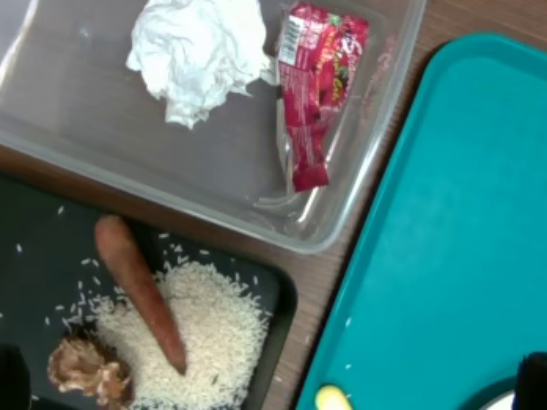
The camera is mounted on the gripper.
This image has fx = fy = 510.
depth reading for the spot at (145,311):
0.366 meters.
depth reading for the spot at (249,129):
0.385 meters.
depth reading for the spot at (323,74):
0.369 meters.
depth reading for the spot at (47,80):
0.382 meters.
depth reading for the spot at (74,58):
0.382 meters.
